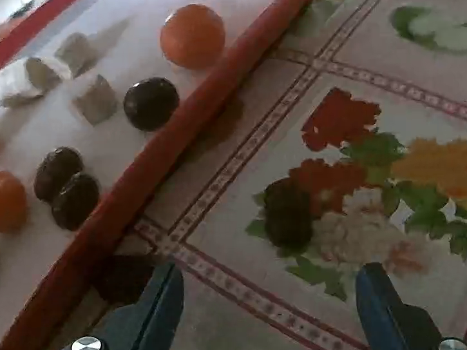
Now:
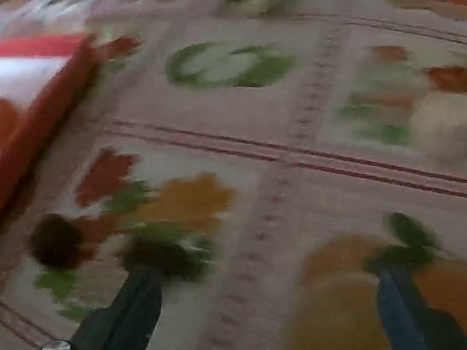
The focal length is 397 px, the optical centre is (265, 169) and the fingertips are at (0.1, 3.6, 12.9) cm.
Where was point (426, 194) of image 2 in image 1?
out of view
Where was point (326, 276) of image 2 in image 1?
out of view
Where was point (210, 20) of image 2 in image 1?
out of view
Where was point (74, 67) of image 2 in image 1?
out of view
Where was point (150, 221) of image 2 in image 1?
[406, 179]
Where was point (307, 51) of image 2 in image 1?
out of view
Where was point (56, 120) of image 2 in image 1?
[269, 45]
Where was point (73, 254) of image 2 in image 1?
[307, 201]
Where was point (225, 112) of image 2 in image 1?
[466, 82]
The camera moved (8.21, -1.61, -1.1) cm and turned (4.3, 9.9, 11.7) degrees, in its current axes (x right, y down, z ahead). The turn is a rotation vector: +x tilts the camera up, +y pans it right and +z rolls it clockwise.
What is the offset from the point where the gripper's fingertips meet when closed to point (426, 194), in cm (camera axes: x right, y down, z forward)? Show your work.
In image 1: out of view, so can't triangulate
Estimated depth ≈ 16.2 cm
Right of the camera ≈ 7.0 cm
Down from the camera ≈ 1.1 cm
Offset = (right, down, depth) - fingertips = (7.0, 1.1, 16.2) - (0.1, 3.6, 12.9) = (6.9, -2.5, 3.3) cm
Would the fingertips close on that exact spot? no
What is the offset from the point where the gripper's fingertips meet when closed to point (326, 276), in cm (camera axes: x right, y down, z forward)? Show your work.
In image 1: out of view, so can't triangulate
Estimated depth ≈ 14.7 cm
Right of the camera = (x - centre x) * depth / focal length = (326 - 265) * 14.7 / 397 = 2.3 cm
Down from the camera = (y - centre y) * depth / focal length = (276 - 169) * 14.7 / 397 = 4.0 cm
Offset = (right, down, depth) - fingertips = (2.3, 4.0, 14.7) - (0.1, 3.6, 12.9) = (2.2, 0.4, 1.8) cm
Would the fingertips close on that exact spot? no
